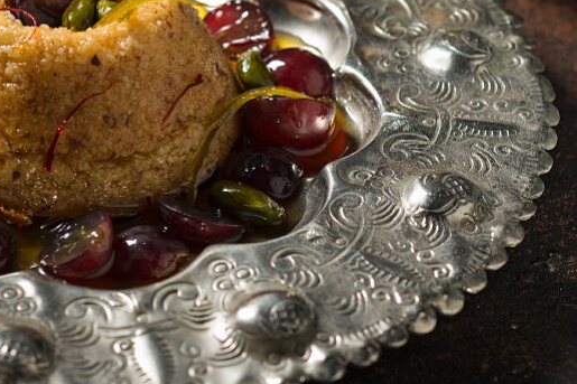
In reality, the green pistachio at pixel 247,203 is 0.7 centimeters wide.
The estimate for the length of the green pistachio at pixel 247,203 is 1.6 centimeters.
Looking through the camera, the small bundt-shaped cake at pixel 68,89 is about 49.6 centimeters away.
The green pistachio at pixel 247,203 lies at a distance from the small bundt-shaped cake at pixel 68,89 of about 4.3 centimeters.
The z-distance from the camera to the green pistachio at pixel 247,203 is 49.4 centimeters.
